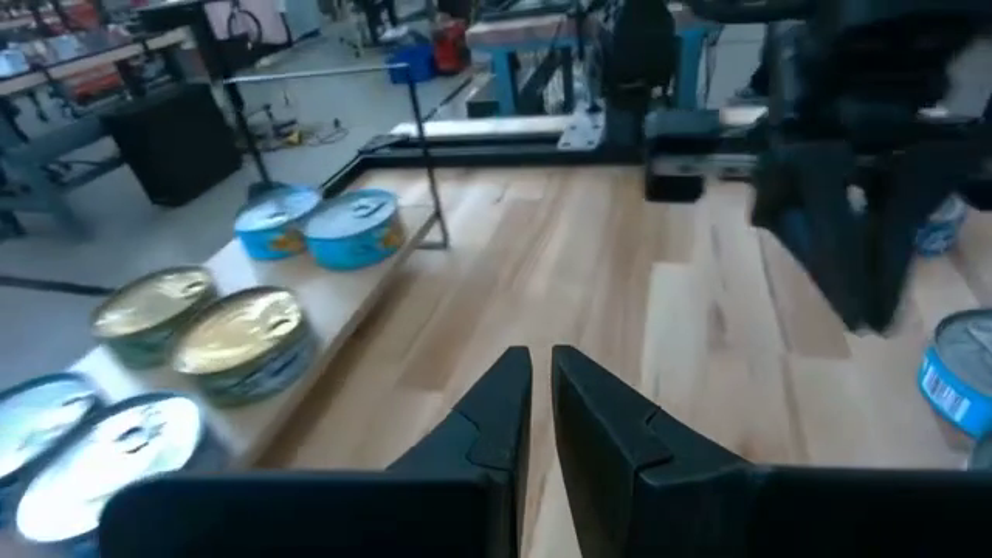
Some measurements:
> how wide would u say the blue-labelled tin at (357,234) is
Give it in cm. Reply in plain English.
Somewhere near 7.8 cm.
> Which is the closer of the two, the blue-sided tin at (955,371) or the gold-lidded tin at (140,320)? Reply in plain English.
Closer: the blue-sided tin
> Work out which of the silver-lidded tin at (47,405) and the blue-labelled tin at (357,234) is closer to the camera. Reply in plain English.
The silver-lidded tin.
